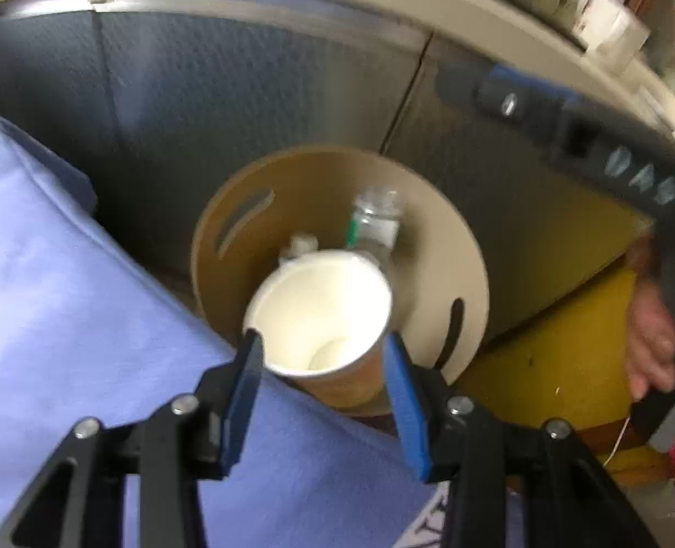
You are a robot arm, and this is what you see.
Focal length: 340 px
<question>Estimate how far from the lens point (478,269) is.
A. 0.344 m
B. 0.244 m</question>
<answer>B.</answer>
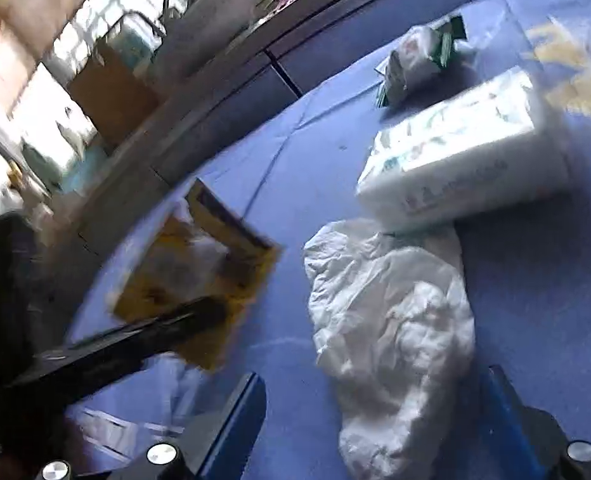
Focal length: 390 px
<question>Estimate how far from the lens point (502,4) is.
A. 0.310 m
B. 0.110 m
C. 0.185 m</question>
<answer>A.</answer>
